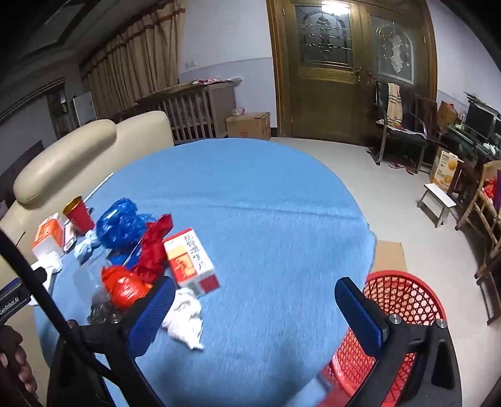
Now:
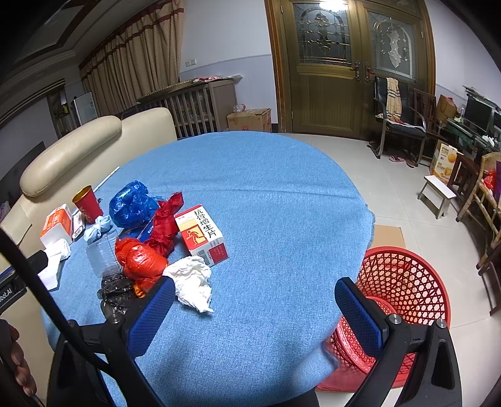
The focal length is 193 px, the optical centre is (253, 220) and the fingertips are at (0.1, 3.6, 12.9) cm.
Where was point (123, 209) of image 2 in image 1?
[110, 231]
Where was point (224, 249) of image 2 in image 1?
[216, 279]
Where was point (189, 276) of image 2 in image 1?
[179, 310]
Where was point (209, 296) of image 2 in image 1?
[199, 330]
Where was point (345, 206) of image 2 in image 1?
[347, 228]
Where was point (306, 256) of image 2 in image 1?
[303, 288]
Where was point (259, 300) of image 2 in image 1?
[252, 335]
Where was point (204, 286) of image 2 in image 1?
[194, 319]
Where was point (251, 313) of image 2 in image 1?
[243, 349]
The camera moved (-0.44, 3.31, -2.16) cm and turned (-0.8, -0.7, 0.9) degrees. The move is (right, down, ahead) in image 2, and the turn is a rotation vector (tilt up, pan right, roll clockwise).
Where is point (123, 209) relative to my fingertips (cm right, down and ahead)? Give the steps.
Same point in image 1: (110, 231)
Lens distortion: too large to triangulate
Estimated depth: about 24.1 cm
Right of the camera: about -19.4 cm
Down from the camera: about -1.7 cm
From the fingertips = (right, down, depth) - fingertips = (-19.4, -1.7, 24.1) - (0.1, 3.6, 12.9) = (-19.5, -5.3, 11.2) cm
Between the fingers? no
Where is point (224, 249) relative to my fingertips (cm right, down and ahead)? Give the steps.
Same point in image 1: (216, 279)
Lens distortion: too large to triangulate
Estimated depth: about 25.2 cm
Right of the camera = (x - centre x) * depth / focal length = (224 - 253) * 25.2 / 193 = -3.8 cm
Down from the camera = (y - centre y) * depth / focal length = (249 - 220) * 25.2 / 193 = 3.8 cm
From the fingertips = (right, down, depth) - fingertips = (-3.8, 3.8, 25.2) - (0.1, 3.6, 12.9) = (-3.9, 0.2, 12.3) cm
Between the fingers? no
